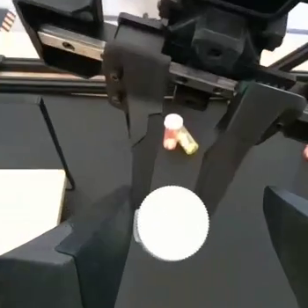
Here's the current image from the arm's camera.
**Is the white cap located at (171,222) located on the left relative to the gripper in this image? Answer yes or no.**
yes

